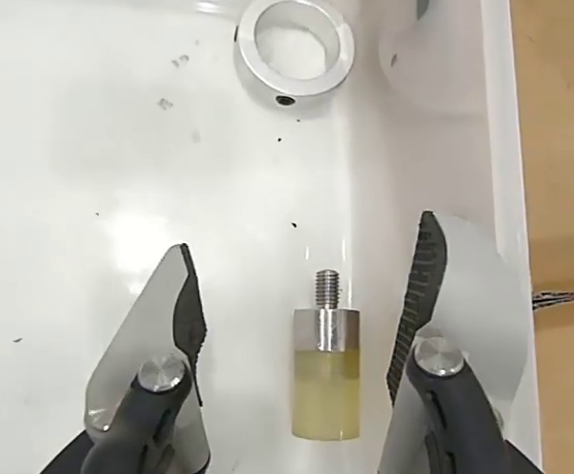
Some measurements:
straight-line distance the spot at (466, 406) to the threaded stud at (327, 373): 3.9 in
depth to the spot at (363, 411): 7.2 in
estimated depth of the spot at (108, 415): 3.2 in
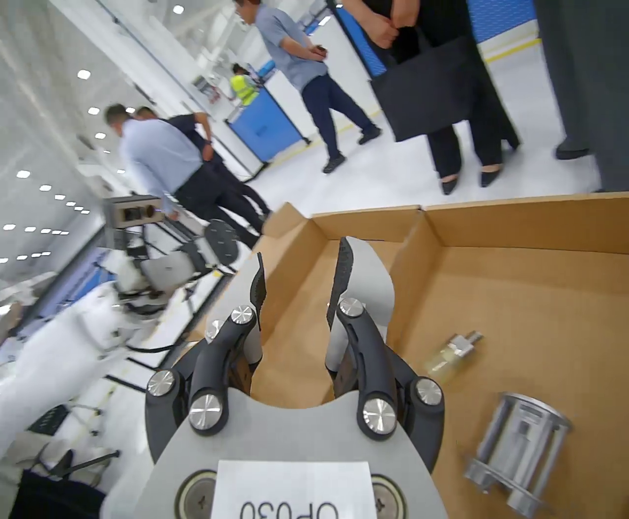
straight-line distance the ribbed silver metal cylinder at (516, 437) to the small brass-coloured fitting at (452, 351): 3.0 in
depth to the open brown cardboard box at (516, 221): 8.5 in
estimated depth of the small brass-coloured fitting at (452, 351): 8.1 in
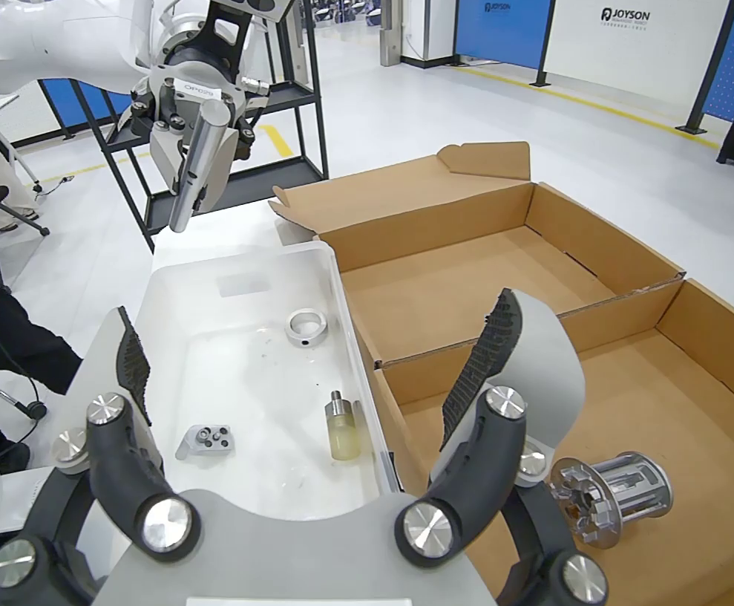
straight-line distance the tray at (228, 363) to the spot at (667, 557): 15.6 in
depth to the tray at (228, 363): 14.9 in
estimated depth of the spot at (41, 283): 68.0 in
